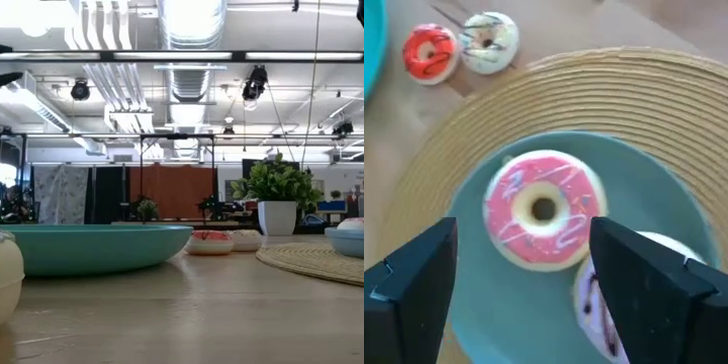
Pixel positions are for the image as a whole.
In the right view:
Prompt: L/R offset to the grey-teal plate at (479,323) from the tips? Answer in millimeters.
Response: 26 millimeters to the left

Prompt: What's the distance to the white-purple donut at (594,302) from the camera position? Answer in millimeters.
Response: ~204 millimeters

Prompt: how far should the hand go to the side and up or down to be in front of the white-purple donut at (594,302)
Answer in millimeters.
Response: 48 millimeters to the right, then 87 millimeters down

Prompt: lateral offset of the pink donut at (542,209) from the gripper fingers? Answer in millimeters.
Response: 19 millimeters to the right

